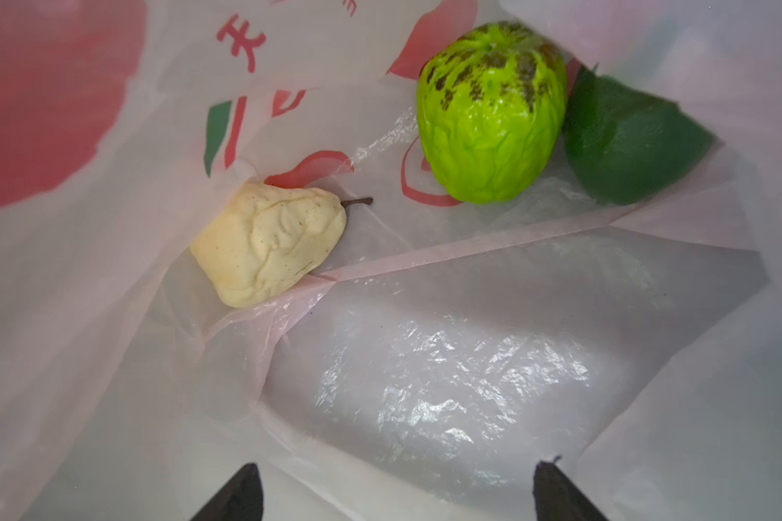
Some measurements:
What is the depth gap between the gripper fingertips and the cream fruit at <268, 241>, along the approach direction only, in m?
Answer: 0.124
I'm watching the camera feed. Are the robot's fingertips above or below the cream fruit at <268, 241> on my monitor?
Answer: below
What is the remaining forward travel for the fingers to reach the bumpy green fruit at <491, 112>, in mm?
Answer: 91
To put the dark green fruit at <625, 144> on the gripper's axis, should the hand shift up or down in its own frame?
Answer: up
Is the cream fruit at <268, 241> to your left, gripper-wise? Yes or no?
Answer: yes
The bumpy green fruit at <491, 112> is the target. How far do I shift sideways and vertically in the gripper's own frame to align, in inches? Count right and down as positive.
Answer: [1.5, -3.1]
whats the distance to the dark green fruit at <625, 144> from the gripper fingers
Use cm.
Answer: 14.9
